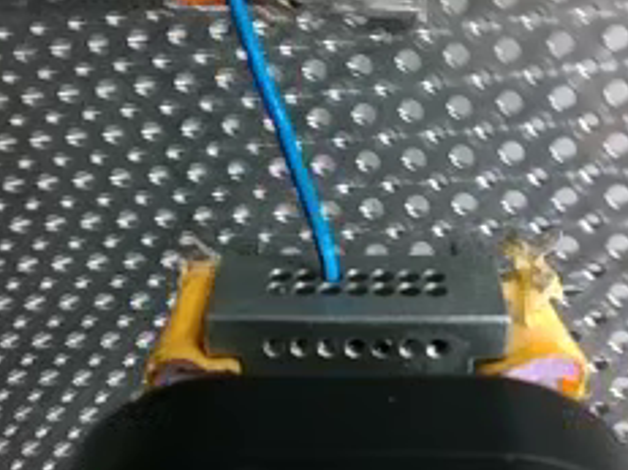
Distance of the spot at (292, 330) from the lens? Say it as you would aloud.
Answer: Twelve centimetres
Distance of the spot at (12, 362) from the lens? Say it as you would aloud.
Answer: Forty-three centimetres
Distance of the spot at (338, 71) from the lens? Say it as you would aloud.
Answer: Thirty-four centimetres
Distance of the dark connector seen at (352, 308) from the lens? Say it as you would aloud.
Answer: Twelve centimetres
Distance of the spot at (420, 438) from the lens? Say it as you would aloud.
Answer: Eight centimetres
Distance of the spot at (591, 346) from the lens? Say it as you would aloud.
Answer: Thirty-three centimetres
how far away is the spot at (420, 74) from the camera in this shot
Say it as you would aloud.
Answer: Thirty-three centimetres
